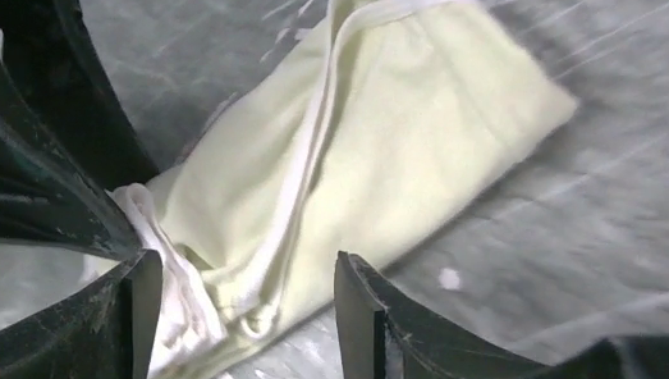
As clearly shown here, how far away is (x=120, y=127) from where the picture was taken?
214 mm

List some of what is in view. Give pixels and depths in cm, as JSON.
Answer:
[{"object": "cloth", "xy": [383, 135], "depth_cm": 19.5}]

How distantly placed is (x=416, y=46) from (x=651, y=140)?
3.03 inches

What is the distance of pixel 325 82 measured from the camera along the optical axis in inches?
8.02

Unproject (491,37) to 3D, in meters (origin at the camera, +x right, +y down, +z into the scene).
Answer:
(0.049, -0.048, 0.181)

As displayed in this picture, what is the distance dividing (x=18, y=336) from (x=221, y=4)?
19.5 cm

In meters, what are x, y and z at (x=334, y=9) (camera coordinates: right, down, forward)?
(-0.001, -0.066, 0.207)

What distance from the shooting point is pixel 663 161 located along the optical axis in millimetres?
177

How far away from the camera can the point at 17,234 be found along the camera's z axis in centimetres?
19.1

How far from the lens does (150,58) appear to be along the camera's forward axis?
0.26 m

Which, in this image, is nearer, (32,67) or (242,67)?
(32,67)

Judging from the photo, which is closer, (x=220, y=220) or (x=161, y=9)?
(x=220, y=220)

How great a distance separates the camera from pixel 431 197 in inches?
7.33

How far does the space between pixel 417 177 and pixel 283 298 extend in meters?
0.07

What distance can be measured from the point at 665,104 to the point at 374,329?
13.2cm

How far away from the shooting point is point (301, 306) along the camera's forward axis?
0.660 ft

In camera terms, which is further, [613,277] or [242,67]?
[242,67]

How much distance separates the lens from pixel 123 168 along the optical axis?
22.7 centimetres
